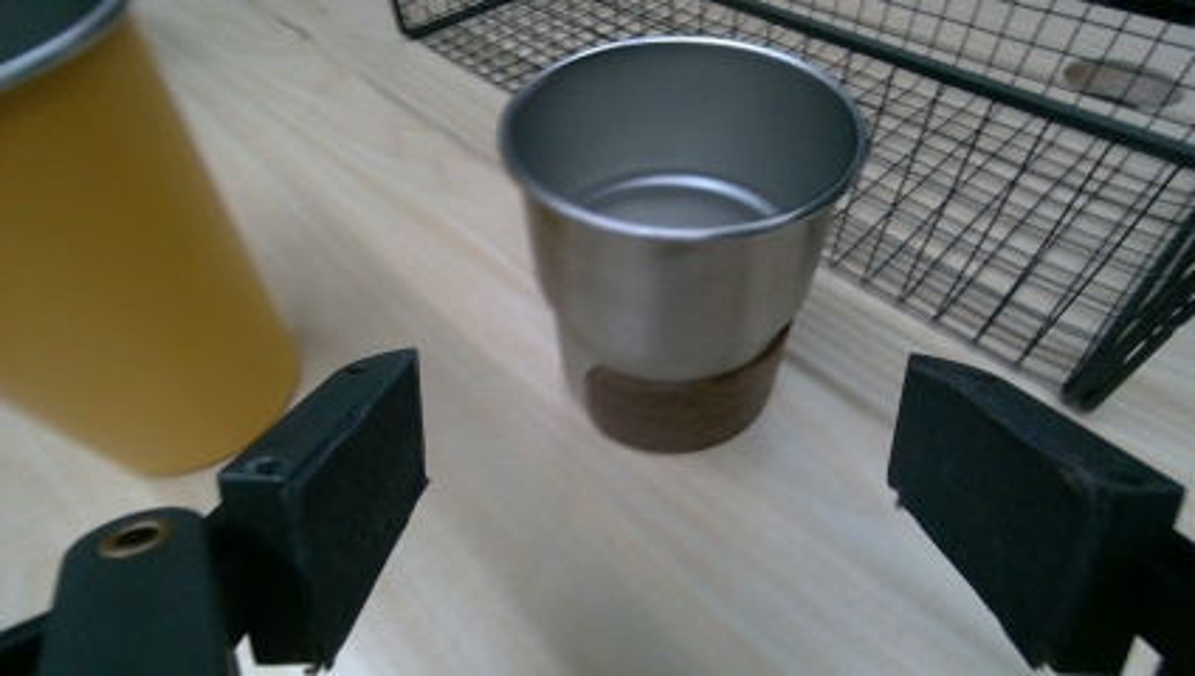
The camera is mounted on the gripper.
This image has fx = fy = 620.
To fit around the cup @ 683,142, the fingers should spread 6.8 centimetres.
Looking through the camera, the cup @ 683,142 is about 17.0 centimetres away.
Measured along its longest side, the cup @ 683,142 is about 10.2 centimetres.
